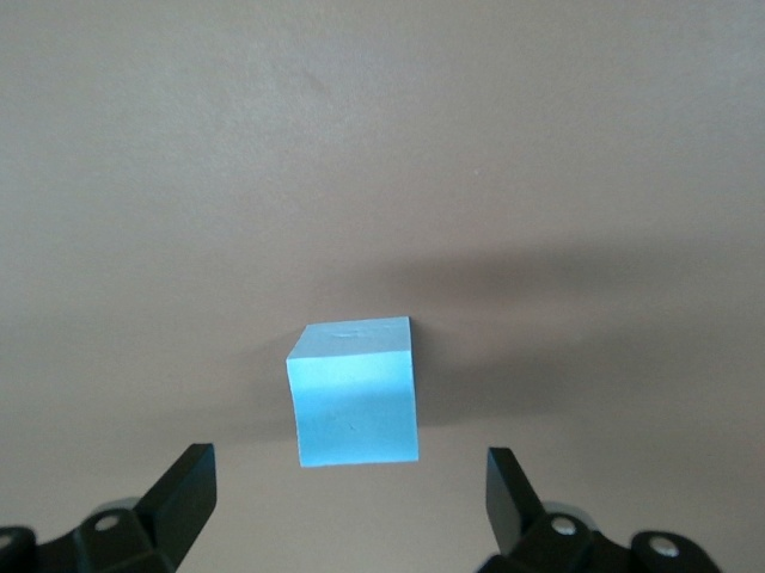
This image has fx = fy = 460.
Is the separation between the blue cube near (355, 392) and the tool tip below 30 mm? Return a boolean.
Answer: false
